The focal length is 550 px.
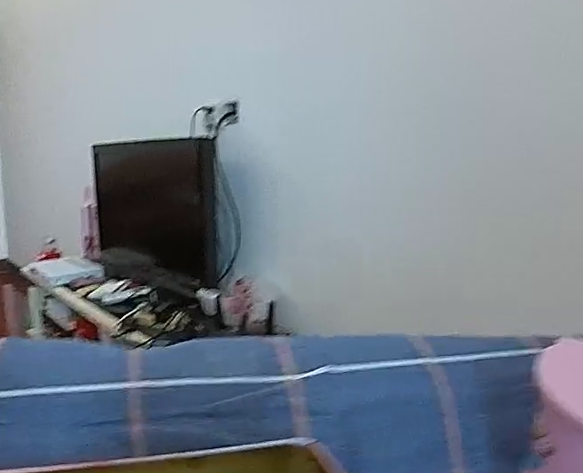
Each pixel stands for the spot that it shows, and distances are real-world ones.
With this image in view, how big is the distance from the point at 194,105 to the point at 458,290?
1098mm

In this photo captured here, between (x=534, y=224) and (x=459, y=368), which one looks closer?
(x=459, y=368)

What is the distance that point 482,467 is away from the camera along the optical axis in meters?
0.287

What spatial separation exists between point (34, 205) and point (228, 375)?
341.4cm

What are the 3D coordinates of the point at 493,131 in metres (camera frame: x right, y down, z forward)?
(0.407, -0.224, 1.034)

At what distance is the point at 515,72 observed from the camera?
981 mm

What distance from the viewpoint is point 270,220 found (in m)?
1.557

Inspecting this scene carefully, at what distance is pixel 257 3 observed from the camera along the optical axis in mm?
1517

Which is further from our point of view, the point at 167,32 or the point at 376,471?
the point at 167,32

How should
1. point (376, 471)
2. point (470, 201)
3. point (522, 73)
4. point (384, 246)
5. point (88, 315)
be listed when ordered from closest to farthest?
1. point (376, 471)
2. point (522, 73)
3. point (470, 201)
4. point (384, 246)
5. point (88, 315)

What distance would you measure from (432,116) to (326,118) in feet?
1.039

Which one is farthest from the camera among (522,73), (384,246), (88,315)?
(88,315)

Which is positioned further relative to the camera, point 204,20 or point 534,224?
point 204,20

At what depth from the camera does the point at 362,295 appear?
132.6 centimetres

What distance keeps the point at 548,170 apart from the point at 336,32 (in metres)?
0.636

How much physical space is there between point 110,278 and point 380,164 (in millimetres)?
1166

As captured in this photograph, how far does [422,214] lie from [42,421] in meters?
1.025

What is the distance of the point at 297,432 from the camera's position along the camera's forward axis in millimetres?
282

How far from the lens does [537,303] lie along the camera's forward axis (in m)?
0.983

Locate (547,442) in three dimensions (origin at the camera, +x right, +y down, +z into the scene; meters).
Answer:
(0.129, 0.092, 0.232)

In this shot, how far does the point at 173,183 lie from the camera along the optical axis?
164.9 centimetres

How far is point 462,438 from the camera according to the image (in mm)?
295

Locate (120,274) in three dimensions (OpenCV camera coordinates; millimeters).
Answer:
(-624, 130, 1937)
